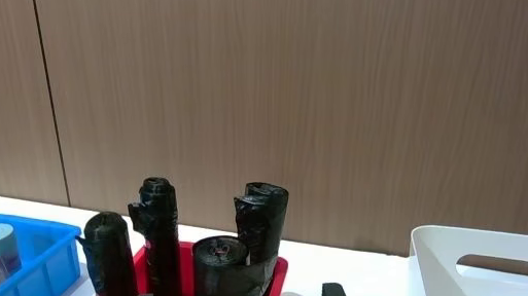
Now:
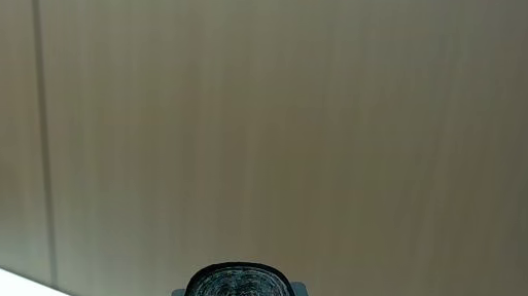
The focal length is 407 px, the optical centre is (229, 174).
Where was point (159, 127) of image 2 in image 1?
[161, 31]
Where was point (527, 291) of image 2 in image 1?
[487, 124]
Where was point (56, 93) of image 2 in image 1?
[53, 11]
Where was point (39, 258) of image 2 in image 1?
[51, 180]
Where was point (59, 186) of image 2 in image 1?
[65, 105]
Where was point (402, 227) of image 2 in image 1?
[386, 87]
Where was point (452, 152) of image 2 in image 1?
[424, 14]
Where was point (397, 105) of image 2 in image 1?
out of view
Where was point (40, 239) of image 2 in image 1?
[51, 161]
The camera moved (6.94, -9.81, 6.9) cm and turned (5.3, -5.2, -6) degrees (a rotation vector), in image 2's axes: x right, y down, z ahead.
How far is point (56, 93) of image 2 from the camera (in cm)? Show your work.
Same point in image 1: (53, 11)
Lens distortion: small
Corrected for the turn = (53, 11) rotated by (-5.3, 5.2, 6) degrees = (115, 43)
Disparity in x = 115 - 56 = 59 px
Pixels from centre = 115 - 229 = -114 px
Depth = (focal length * move right - pixels from centre * move ahead) / disparity = (407 * 6.94 - (-114) * 6.9) / 59 = (2824.58 - (-786.6)) / 59 = 3611.18 / 59 = 61.2 cm
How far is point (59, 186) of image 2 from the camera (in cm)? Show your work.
Same point in image 1: (65, 105)
Lens distortion: small
Corrected for the turn = (65, 105) rotated by (-5.3, 5.2, 6) degrees = (114, 131)
Disparity in x = 114 - 59 = 55 px
Pixels from centre = 114 - 229 = -115 px
Depth = (focal length * move right - pixels from centre * move ahead) / disparity = (407 * 6.94 - (-115) * 6.9) / 55 = (2824.58 - (-793.5)) / 55 = 3618.08 / 55 = 65.8 cm
